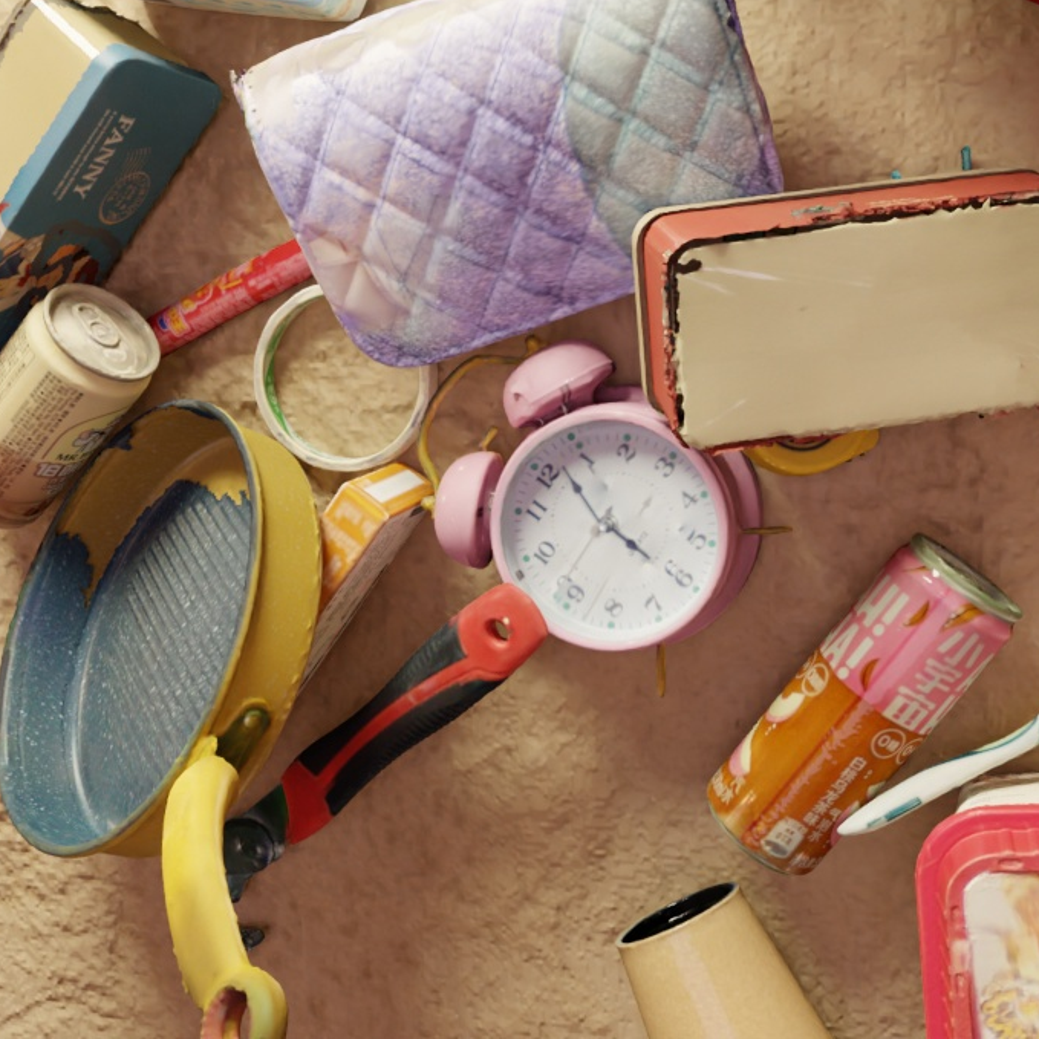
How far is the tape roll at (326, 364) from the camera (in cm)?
64.2
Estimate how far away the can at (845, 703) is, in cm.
58.8
